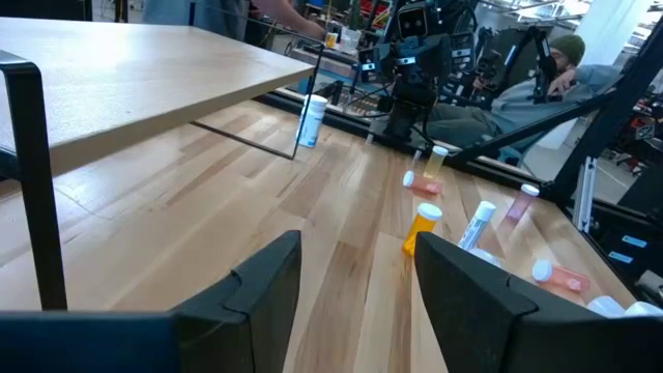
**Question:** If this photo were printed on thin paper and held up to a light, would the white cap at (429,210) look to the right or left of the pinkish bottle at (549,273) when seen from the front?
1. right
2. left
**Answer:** 2. left

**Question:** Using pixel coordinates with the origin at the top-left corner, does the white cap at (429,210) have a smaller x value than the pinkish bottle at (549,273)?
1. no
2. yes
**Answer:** 2. yes

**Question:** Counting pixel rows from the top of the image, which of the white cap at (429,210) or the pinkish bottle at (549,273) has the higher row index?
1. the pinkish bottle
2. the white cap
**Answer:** 1. the pinkish bottle

